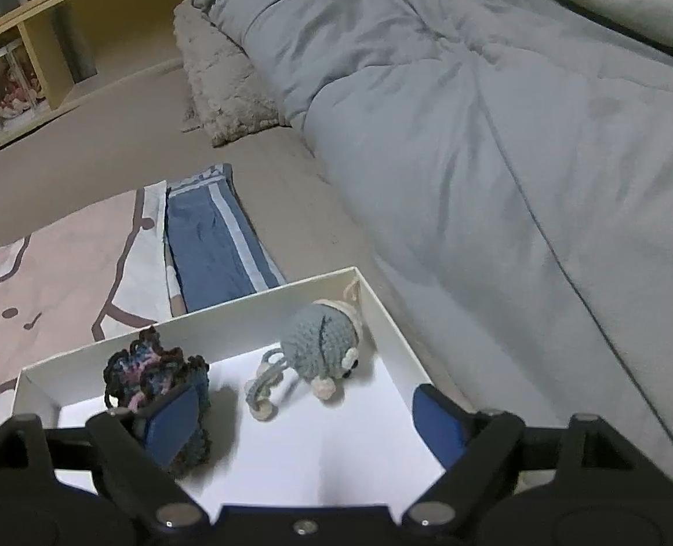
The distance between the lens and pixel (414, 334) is 12.9 inches.
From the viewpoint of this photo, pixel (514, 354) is 10.1 inches away.
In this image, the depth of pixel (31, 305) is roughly 15.1 inches.
